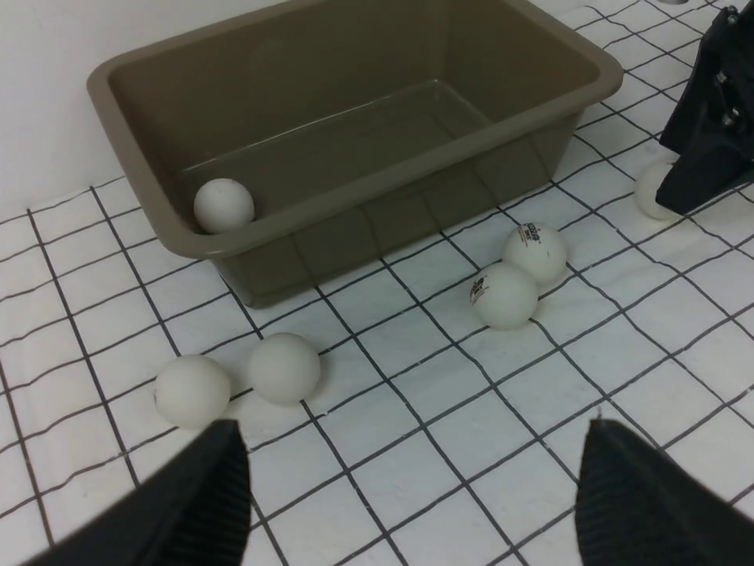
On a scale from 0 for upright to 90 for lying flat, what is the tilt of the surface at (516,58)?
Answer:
10°
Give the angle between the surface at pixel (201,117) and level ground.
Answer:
81°
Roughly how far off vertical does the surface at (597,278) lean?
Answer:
90°
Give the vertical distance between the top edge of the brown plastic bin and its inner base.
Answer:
9 centimetres
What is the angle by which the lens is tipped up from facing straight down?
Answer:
42°
